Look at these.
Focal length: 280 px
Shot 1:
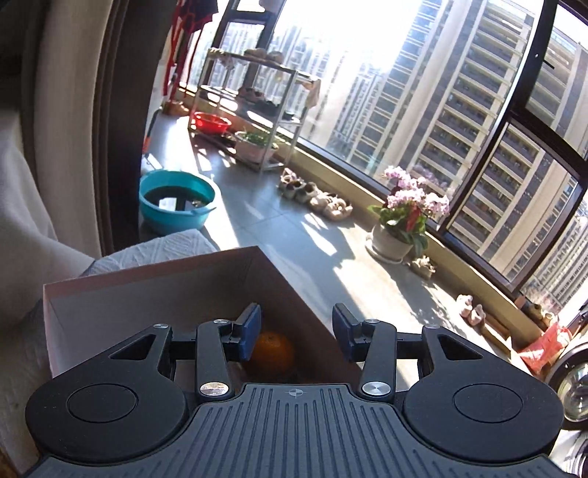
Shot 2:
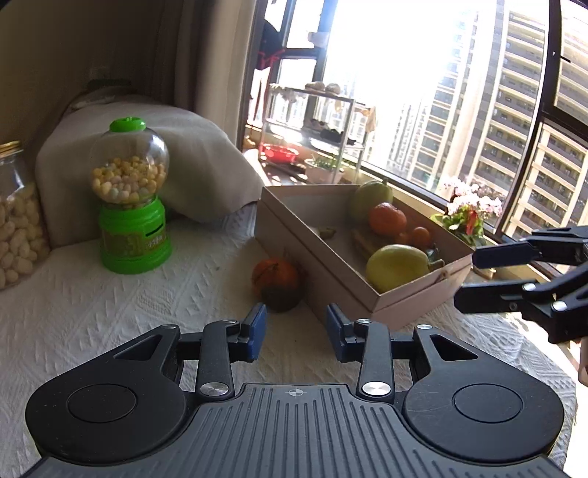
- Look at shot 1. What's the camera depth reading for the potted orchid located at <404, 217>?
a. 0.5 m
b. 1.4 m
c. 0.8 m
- b
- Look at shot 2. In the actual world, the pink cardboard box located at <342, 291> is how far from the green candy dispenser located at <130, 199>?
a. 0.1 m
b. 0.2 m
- b
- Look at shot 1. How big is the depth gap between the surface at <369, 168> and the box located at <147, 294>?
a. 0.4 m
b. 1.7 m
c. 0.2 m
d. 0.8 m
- b
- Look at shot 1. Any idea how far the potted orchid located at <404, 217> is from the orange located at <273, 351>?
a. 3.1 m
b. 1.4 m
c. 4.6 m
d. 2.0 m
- b
